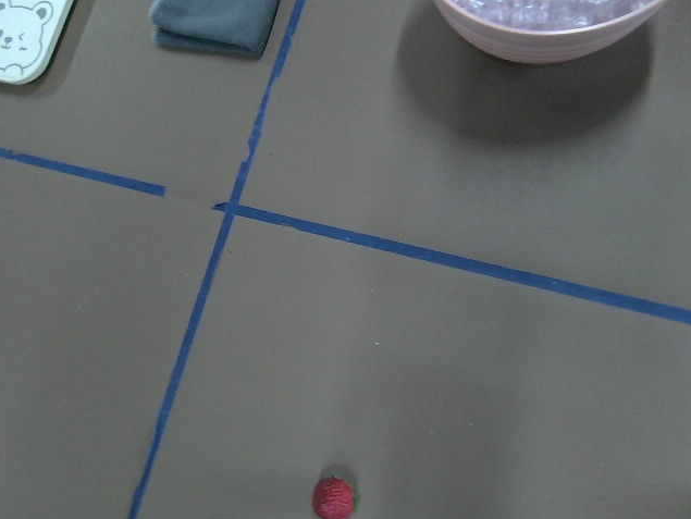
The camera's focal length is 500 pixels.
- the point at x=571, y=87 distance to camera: 0.39 metres
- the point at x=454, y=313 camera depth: 0.38 metres
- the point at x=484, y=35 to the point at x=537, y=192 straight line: 0.12 metres
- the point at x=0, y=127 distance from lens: 0.52 metres
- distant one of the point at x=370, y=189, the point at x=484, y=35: the point at x=370, y=189
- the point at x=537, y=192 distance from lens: 0.38 metres
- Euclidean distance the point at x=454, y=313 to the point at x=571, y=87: 0.20 metres
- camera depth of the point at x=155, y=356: 0.43 metres
